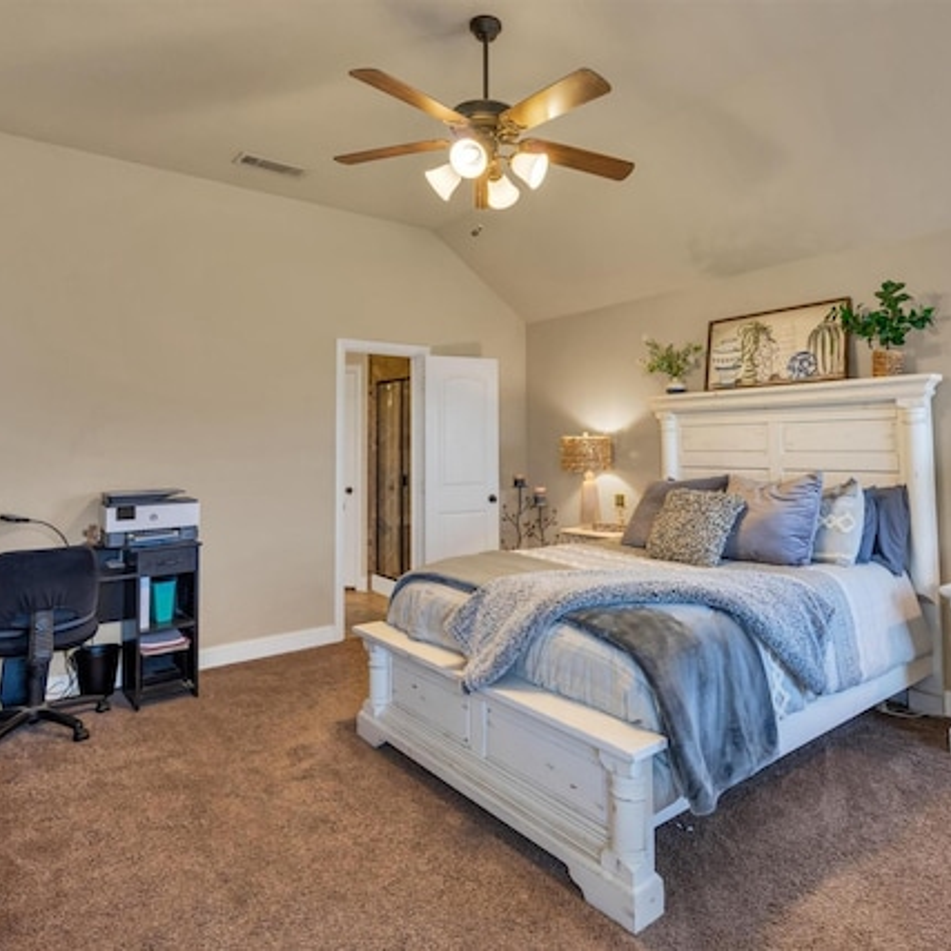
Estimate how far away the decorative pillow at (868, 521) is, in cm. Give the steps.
Edge pixels: (872, 489), (865, 563)
True size ≈ 35.3 cm
Size in the image = √((872 - 865)² + (563 - 489)²) = 74 px
Focal length ≈ 680 px
Depth = focal length · true size / size in the image = 680 · 35.3 / 74 = 324.4 cm
